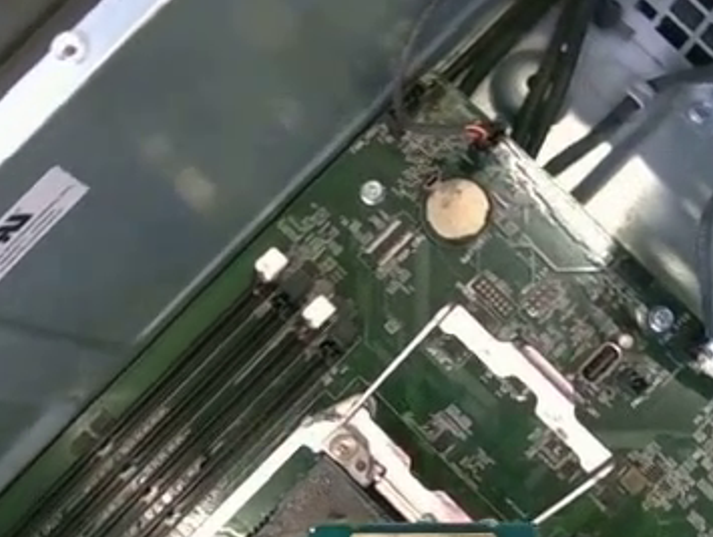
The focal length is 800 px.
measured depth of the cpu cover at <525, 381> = 250 mm
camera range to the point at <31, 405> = 224 mm
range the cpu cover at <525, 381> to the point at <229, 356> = 94 mm
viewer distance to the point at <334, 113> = 242 mm
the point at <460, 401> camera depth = 250 mm
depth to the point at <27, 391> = 213 mm
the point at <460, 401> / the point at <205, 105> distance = 126 mm
